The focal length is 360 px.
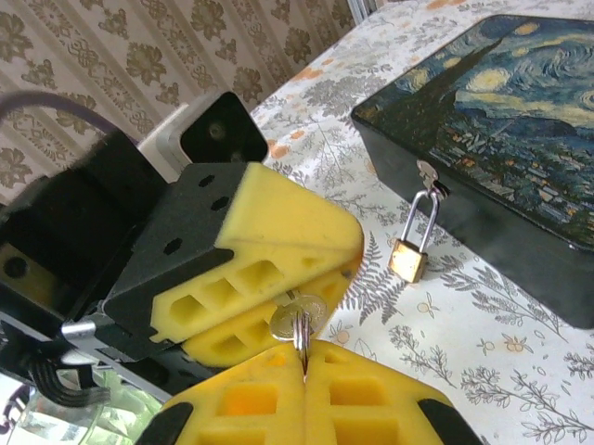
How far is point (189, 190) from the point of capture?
0.12 meters

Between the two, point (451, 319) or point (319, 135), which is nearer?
point (451, 319)

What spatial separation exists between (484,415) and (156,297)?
0.21 meters

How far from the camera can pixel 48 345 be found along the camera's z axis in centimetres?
12.7

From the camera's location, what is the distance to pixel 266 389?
7.2cm

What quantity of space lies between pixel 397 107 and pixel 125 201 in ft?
0.85

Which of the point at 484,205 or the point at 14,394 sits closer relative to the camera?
the point at 484,205

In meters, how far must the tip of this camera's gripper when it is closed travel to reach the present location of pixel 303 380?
0.02

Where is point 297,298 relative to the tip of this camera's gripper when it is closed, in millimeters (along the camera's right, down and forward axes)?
(-2, -14, 9)

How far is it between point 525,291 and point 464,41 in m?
0.24

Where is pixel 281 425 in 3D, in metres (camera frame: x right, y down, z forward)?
(-0.003, 0.033, 0.058)

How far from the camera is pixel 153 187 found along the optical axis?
13.7 cm

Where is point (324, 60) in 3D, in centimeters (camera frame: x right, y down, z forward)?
(4.7, -30.7, 68.6)

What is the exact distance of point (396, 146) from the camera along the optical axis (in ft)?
0.94

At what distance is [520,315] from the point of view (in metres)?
0.24

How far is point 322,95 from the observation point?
591 mm

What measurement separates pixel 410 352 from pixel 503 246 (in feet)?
0.32

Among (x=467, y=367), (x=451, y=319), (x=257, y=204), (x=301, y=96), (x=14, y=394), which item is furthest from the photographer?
(x=301, y=96)

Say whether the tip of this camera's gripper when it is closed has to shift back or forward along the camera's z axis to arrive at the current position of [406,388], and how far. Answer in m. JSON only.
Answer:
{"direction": "back", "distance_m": 0.026}

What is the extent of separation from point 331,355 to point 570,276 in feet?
0.57

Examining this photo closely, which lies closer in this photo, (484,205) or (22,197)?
(22,197)

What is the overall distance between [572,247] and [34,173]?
0.72 m

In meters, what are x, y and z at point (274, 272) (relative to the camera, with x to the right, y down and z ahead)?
(-0.007, 0.014, 0.099)

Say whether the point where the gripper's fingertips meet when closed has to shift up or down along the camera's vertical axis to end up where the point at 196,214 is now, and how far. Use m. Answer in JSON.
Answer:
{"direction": "up", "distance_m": 0.038}

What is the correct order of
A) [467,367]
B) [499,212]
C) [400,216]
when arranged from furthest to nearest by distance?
[400,216] → [467,367] → [499,212]

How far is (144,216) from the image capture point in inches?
5.11

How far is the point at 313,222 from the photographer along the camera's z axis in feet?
0.33
